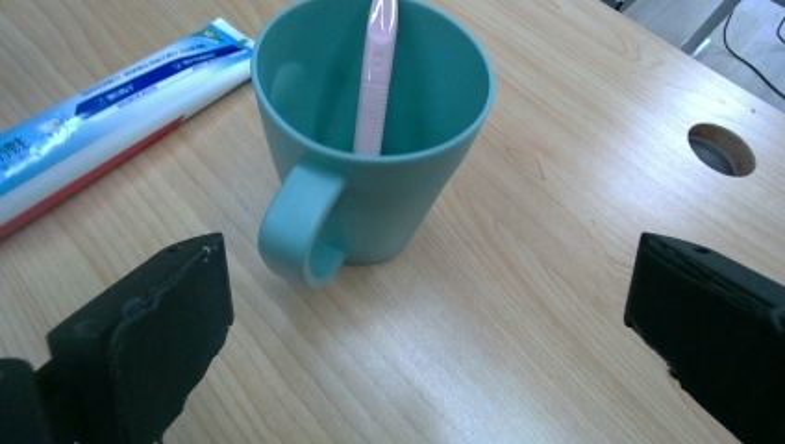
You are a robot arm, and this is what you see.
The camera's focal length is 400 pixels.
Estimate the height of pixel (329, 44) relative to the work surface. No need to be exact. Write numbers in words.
Eighty millimetres
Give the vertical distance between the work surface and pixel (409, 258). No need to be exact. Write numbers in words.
Zero millimetres
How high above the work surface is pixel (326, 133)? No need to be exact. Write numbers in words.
Thirty millimetres
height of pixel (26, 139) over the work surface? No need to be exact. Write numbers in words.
Thirty-three millimetres
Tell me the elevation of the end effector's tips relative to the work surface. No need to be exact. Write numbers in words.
Ninety-nine millimetres
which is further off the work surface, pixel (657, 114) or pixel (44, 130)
Pixel (44, 130)
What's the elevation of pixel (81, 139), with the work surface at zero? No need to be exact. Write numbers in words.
Twenty-seven millimetres
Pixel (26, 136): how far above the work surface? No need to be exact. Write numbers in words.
Thirty-three millimetres
